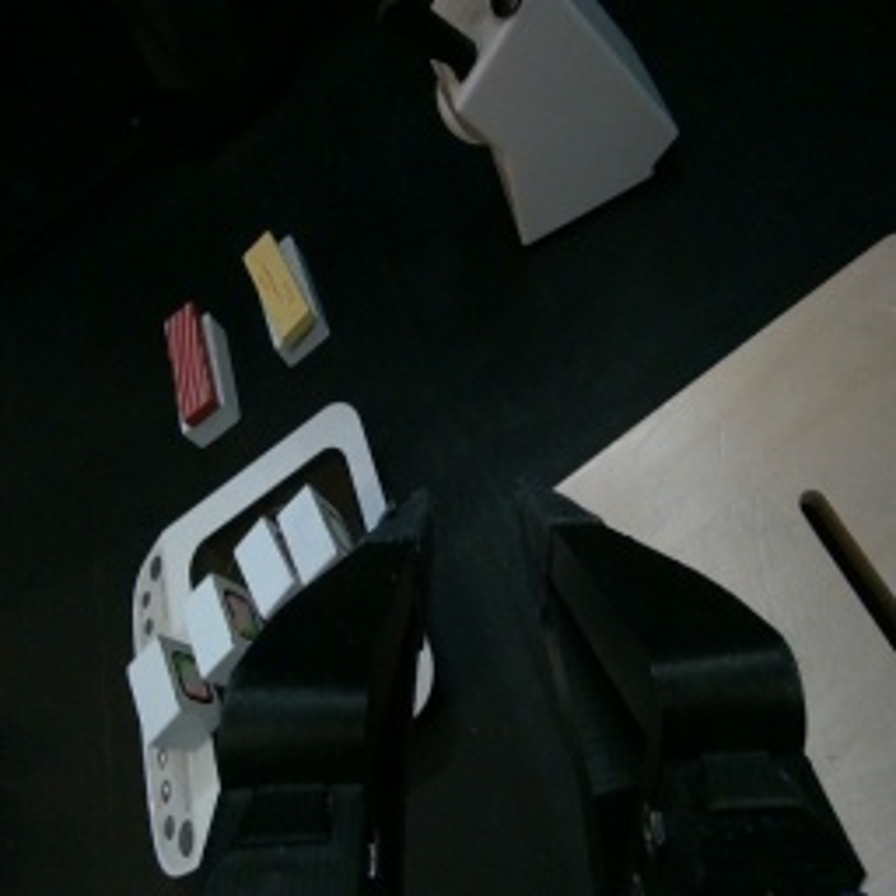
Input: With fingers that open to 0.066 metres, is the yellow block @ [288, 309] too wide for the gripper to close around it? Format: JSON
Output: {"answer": false}
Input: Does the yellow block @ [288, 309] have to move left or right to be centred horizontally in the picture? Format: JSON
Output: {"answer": "right"}
